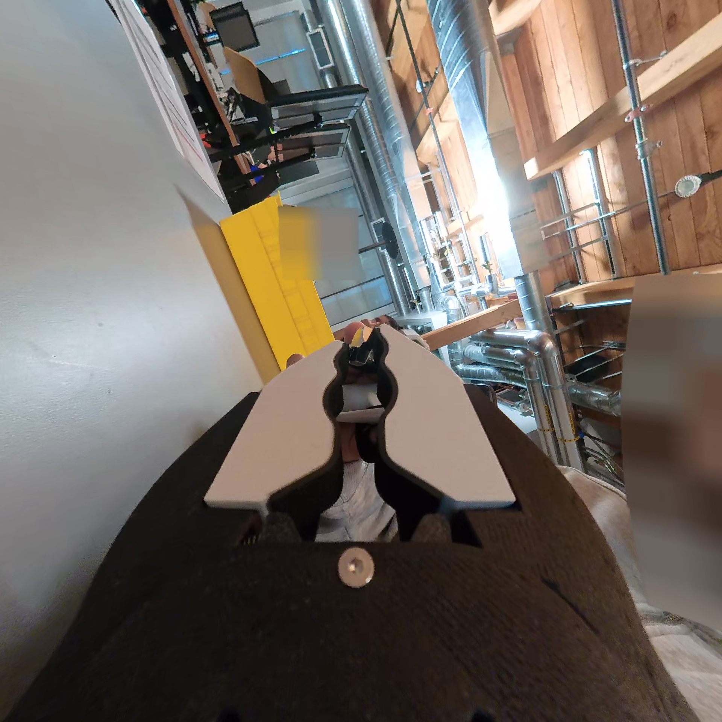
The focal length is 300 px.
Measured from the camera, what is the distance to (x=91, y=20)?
0.883 feet

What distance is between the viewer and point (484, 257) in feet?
10.112

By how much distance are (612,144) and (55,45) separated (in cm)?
347.7

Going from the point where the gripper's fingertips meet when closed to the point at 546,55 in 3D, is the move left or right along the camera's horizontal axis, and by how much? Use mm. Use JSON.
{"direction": "right", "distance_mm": 1620}

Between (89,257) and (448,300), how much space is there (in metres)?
4.399

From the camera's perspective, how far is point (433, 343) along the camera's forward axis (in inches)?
124.66

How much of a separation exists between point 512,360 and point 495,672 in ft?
10.870

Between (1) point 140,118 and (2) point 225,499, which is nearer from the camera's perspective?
(2) point 225,499

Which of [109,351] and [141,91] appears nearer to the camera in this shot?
[109,351]

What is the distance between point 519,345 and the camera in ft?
9.212

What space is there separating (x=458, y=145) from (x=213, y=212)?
4.783 metres

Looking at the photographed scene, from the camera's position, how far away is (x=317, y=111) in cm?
102.2

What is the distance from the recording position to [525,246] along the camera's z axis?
2.630m

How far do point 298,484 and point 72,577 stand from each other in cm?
7.5

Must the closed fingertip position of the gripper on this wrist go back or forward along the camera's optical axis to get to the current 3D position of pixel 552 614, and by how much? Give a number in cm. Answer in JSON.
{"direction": "back", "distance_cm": 10.0}

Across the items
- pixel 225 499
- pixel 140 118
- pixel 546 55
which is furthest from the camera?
pixel 546 55

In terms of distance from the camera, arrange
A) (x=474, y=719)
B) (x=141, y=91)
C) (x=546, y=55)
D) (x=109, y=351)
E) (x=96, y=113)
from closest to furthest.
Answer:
(x=474, y=719), (x=109, y=351), (x=96, y=113), (x=141, y=91), (x=546, y=55)

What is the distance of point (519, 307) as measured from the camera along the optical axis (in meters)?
3.204

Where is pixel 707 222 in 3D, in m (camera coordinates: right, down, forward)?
(2.296, -0.918, 2.007)

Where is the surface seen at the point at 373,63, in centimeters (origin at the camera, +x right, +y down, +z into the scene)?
(18.2, -418.0, 425.4)

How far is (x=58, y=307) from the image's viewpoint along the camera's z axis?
0.375ft

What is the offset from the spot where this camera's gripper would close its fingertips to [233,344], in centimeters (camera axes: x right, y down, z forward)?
(-13.0, -0.8, 16.8)

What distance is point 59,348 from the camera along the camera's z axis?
0.108 metres

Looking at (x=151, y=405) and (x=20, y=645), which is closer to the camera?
(x=20, y=645)

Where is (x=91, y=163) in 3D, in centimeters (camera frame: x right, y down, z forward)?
(-15.7, -11.5, 17.7)

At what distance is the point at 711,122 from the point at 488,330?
1997 millimetres

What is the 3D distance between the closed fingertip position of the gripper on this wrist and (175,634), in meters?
0.115
